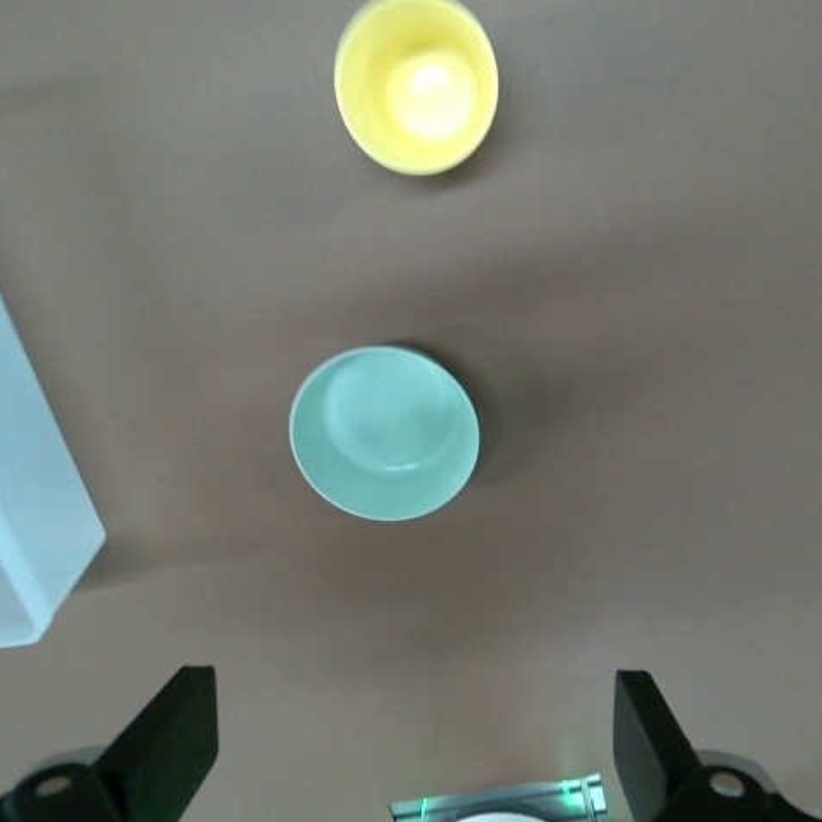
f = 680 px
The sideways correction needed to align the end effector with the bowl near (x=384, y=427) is 4.4 centimeters left.
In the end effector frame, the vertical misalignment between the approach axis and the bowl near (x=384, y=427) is 3.4 centimeters up.
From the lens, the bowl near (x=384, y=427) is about 46.6 centimeters away.
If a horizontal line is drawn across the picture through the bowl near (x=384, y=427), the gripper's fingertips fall below it.
